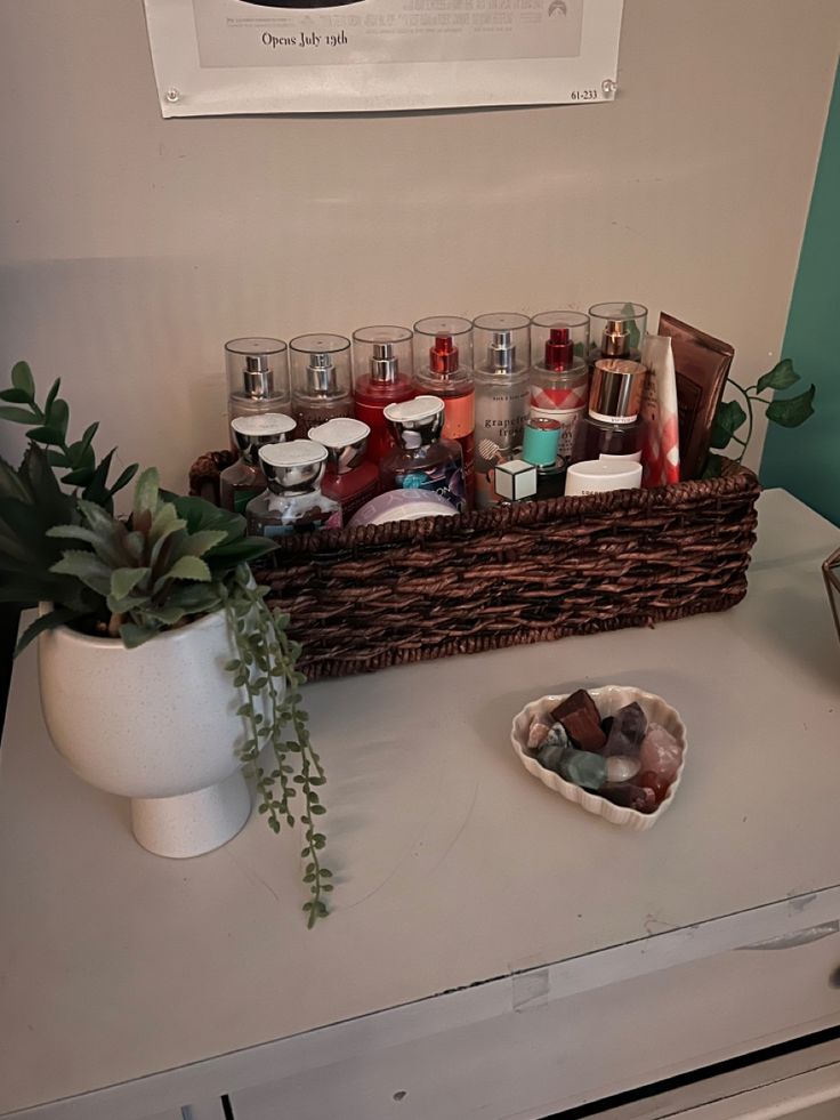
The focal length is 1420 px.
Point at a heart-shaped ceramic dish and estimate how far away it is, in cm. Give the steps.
Location: (606, 708)
Endpoints: (510, 735), (684, 765)
Size in the image = √((684 - 510)² + (765 - 735)²) = 177 px
True size ≈ 11.9 cm
Depth = focal length × true size / size in the image = 1420 × 11.9 / 177 = 95.5 cm
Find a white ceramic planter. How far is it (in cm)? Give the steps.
Location: (153, 730)
Endpoints: (66, 627), (231, 837)
Size in the image = √((231 - 66)² + (837 - 627)²) = 267 px
True size ≈ 15.5 cm
Depth = focal length × true size / size in the image = 1420 × 15.5 / 267 = 82.4 cm
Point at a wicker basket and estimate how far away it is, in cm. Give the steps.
Location: (509, 571)
Endpoints: (272, 598), (751, 544)
Size in the image = √((751 - 272)² + (598 - 544)²) = 482 px
True size ≈ 34.7 cm
Depth = focal length × true size / size in the image = 1420 × 34.7 / 482 = 102.2 cm
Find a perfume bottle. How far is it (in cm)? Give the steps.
Location: (500, 394)
Endpoints: (484, 508), (507, 312)
Size in the image = √((507 - 484)² + (508 - 312)²) = 197 px
True size ≈ 15.4 cm
Depth = focal length × true size / size in the image = 1420 × 15.4 / 197 = 111.0 cm
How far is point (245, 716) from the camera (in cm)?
83.7
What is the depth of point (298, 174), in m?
1.103
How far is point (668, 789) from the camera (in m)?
0.914
